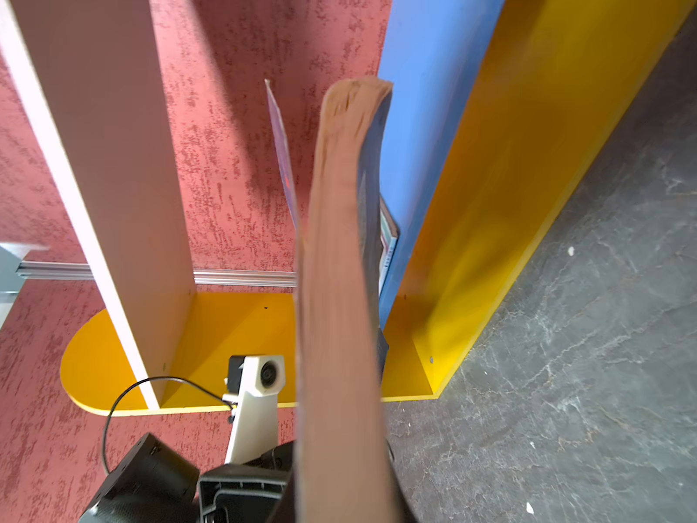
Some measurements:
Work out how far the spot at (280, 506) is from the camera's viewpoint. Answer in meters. Its depth is about 0.07 meters.
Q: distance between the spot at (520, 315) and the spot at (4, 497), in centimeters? Around 102 centimeters.
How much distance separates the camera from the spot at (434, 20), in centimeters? About 23 centimeters.
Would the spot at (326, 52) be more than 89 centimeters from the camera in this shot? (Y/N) N
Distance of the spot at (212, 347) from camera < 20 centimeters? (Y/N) N
